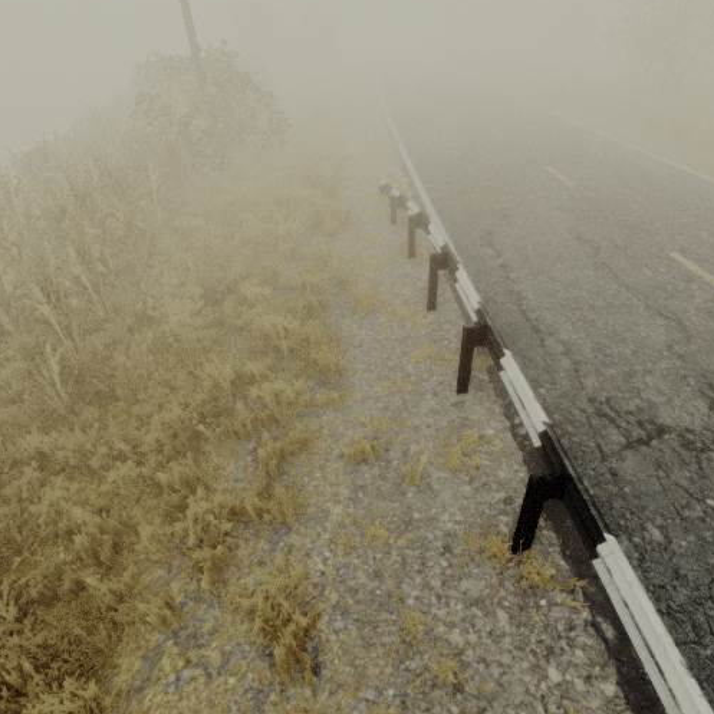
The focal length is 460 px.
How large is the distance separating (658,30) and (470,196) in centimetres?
1921

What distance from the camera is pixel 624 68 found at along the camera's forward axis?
3169 centimetres

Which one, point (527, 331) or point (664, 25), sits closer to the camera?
point (527, 331)

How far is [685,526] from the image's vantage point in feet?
13.3

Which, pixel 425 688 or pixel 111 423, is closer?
pixel 425 688

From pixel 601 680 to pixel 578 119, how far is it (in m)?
21.8

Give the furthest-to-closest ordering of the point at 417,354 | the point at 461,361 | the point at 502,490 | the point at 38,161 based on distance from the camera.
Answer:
1. the point at 38,161
2. the point at 417,354
3. the point at 461,361
4. the point at 502,490

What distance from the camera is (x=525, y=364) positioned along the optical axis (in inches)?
233

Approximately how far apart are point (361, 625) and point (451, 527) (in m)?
1.16

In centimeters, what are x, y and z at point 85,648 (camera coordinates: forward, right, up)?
(358, -206, -219)

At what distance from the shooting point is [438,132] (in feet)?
56.9

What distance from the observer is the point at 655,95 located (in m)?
22.1

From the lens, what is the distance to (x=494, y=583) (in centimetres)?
392

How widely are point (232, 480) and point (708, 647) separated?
403cm

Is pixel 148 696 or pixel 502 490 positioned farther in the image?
pixel 502 490

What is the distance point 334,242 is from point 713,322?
6.59 metres

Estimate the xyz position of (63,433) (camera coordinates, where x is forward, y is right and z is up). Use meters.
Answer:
(5.25, -3.38, -0.86)

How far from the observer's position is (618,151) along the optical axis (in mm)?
14066

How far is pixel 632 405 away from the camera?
5189 millimetres

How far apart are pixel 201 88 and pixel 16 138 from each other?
17495 millimetres

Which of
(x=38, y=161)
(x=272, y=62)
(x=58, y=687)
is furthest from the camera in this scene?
(x=272, y=62)

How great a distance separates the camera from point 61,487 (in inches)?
194
